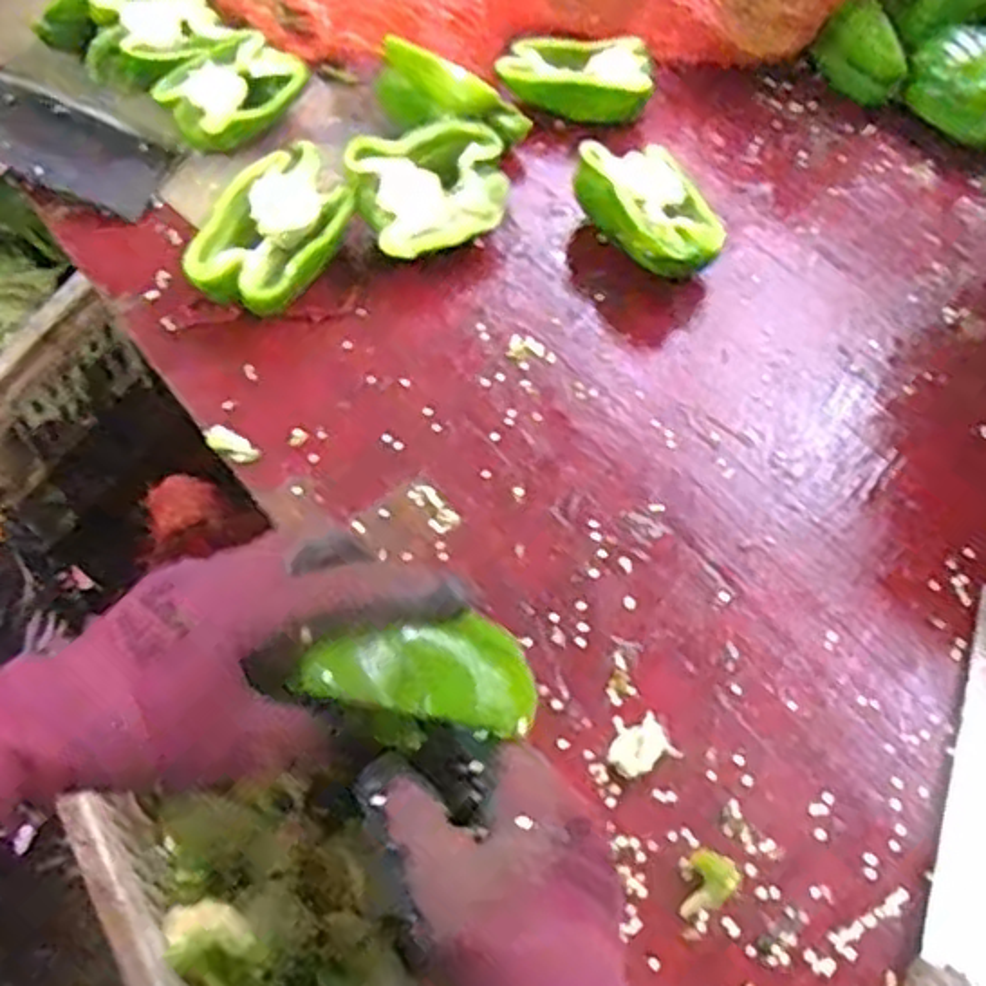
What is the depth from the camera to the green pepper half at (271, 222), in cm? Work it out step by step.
Edge pixels: (319, 151), (204, 296)
Real size across the view: about 11.7 cm
Apparent size = sqrt((319 - 204)^2 + (296 - 151)^2) = 185 px
Focal length: about 1010 px
Depth = focal length * real size / apparent size = 1010 * 11.7 / 185 = 63.9 cm
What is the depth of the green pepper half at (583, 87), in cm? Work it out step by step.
Edge pixels: (495, 75), (653, 75)
Real size across the view: about 11.6 cm
Apparent size = 653 - 495 = 158 px
Depth = focal length * real size / apparent size = 1010 * 11.6 / 158 = 74.2 cm
